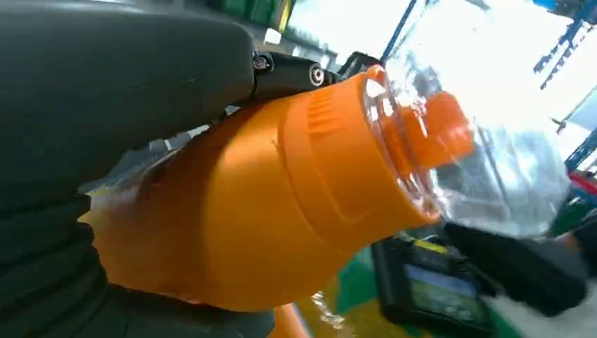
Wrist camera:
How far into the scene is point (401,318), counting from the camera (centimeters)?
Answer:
41.0 centimeters
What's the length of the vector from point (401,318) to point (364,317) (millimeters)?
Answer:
54 millimeters
